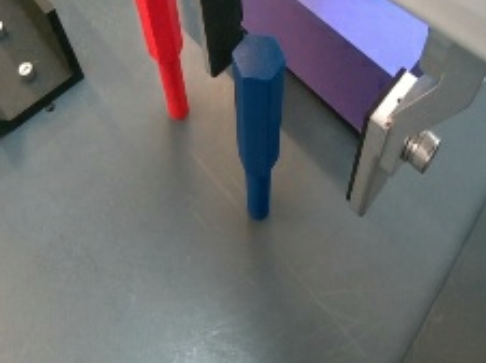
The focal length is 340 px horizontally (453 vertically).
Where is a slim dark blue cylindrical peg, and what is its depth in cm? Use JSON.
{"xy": [259, 61], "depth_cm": 13.9}
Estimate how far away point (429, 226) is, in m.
0.224
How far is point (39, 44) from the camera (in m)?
0.274
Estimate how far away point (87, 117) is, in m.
0.251
